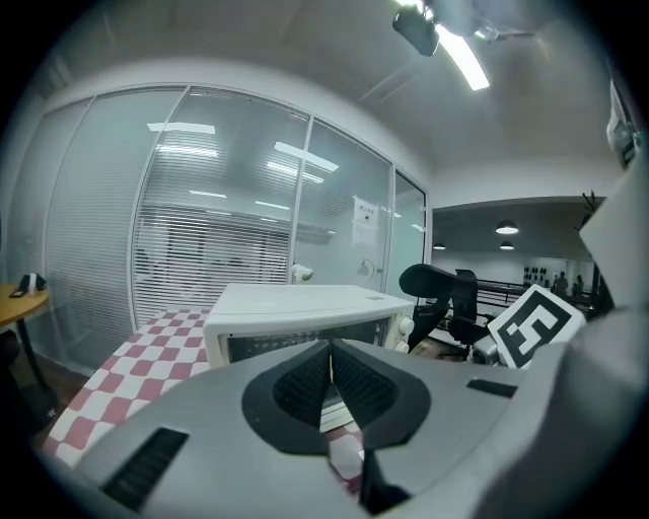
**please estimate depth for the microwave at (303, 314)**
21.9 centimetres

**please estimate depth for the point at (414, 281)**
50.7 centimetres

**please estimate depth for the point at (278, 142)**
95.5 centimetres

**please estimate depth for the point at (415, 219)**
188.3 centimetres

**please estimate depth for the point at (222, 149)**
77.7 centimetres

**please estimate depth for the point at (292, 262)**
106.6 centimetres

